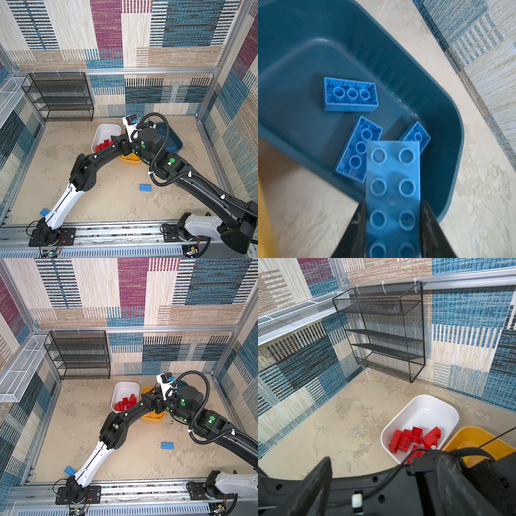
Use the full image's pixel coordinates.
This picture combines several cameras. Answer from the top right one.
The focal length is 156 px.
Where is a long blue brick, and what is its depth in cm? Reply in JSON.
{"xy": [392, 185], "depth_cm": 8.9}
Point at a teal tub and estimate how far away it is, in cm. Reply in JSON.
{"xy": [274, 45], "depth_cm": 16.3}
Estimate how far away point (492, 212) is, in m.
0.29
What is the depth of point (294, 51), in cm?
18.9
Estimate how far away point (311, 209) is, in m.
0.16
